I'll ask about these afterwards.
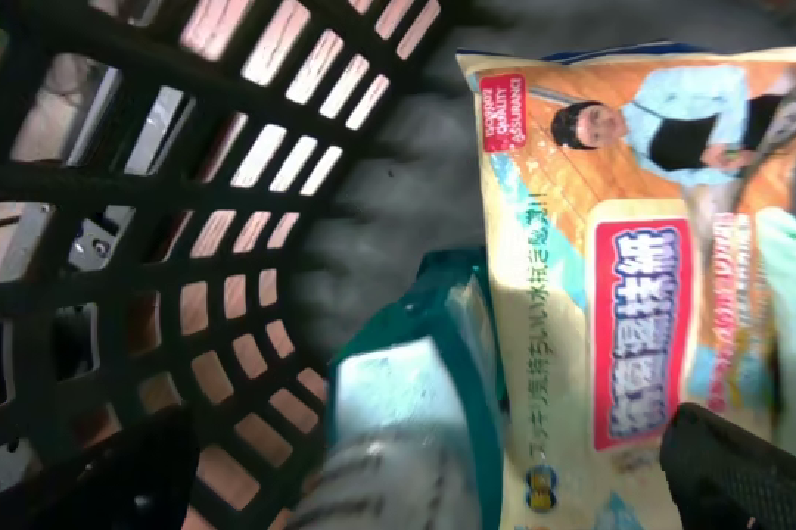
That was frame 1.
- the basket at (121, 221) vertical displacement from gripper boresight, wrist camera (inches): up: 1.0
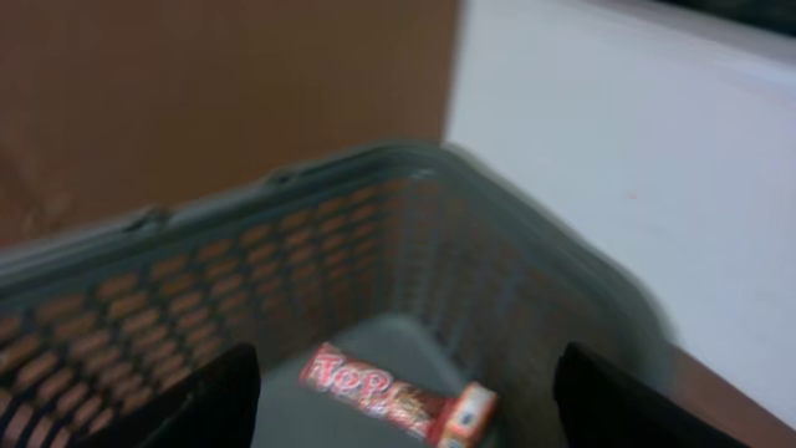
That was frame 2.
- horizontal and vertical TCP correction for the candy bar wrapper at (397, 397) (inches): left: 0.2 and down: 11.8
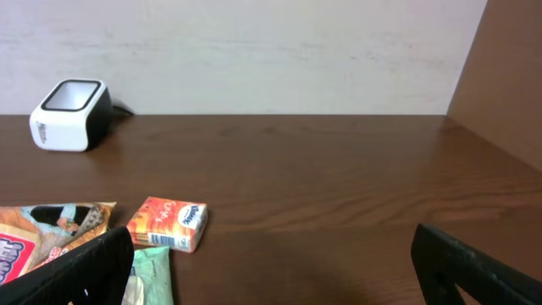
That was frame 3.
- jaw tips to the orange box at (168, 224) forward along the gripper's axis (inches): 6.3
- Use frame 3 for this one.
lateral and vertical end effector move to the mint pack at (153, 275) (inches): left: 4.0 and down: 5.0
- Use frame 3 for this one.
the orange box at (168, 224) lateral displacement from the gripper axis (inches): left: 4.2
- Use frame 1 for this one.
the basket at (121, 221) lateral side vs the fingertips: left
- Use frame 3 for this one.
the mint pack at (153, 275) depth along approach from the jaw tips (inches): 3.9
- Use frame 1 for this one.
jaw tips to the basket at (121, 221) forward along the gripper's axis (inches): 2.1
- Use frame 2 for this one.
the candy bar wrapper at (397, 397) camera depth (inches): 17.7
